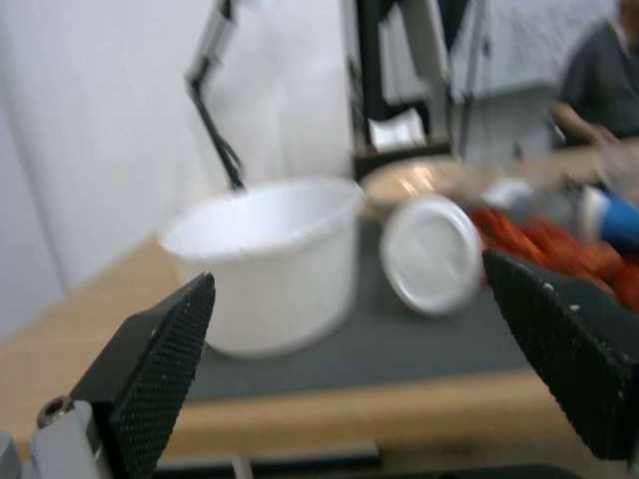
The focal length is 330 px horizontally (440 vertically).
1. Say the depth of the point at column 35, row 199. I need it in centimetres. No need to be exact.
85
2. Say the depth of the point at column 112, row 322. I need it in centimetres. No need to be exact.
43
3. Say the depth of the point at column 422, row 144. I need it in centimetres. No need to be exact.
71
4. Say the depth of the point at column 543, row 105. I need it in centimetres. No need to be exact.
261
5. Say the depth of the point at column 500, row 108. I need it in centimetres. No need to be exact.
266
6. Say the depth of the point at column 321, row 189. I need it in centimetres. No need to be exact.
44
